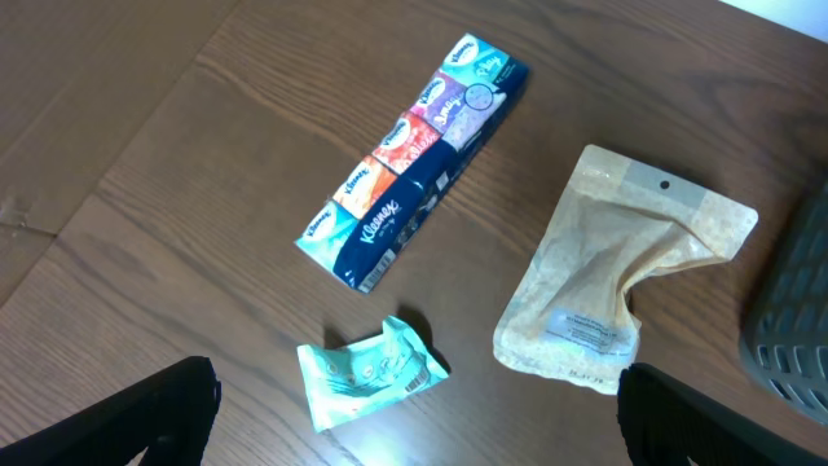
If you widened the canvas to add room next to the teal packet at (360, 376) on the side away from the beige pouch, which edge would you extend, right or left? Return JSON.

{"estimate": "left"}

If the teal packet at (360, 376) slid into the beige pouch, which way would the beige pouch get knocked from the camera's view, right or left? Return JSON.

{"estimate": "right"}

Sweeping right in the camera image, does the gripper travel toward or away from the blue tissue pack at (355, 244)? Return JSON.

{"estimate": "away from"}

